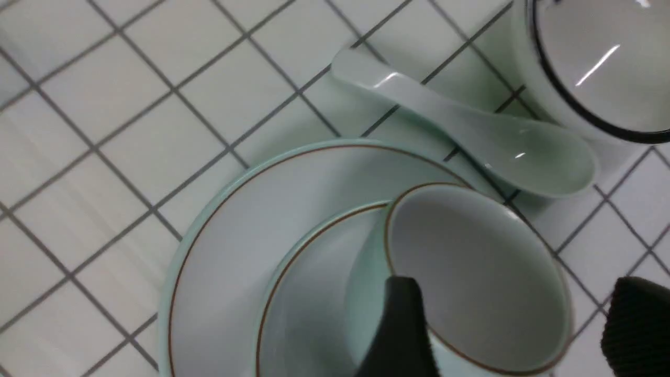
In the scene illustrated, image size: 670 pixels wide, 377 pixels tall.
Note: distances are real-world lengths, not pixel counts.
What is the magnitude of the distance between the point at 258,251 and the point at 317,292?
0.034 metres

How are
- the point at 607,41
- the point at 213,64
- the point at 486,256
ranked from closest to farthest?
the point at 486,256
the point at 213,64
the point at 607,41

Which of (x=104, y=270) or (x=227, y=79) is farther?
(x=227, y=79)

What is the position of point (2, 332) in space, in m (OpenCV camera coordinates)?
(-0.145, 0.060, 0.205)

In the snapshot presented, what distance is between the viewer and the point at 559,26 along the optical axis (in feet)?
0.903

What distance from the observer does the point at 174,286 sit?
0.671ft

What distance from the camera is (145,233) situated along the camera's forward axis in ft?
0.726

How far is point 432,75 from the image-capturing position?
261 mm

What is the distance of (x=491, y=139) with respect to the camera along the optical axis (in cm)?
25.9

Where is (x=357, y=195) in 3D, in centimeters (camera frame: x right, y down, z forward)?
(1.0, 0.0, 23.0)

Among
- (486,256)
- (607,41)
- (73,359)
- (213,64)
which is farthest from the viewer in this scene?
(607,41)

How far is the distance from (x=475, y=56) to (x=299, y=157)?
0.400ft

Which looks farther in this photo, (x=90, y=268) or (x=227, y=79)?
(x=227, y=79)

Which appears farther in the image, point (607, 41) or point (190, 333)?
point (607, 41)

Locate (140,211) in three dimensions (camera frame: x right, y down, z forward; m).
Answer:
(-0.092, 0.008, 0.222)

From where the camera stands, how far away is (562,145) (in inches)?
9.95

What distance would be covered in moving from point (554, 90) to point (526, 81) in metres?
0.022

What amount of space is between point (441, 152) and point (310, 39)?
0.304 ft

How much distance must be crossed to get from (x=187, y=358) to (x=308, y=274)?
0.063 meters

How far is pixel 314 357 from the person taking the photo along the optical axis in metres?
0.211

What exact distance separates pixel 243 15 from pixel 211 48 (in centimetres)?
2.5

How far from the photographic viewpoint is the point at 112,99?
22.6 cm

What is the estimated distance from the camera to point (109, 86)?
22.6cm
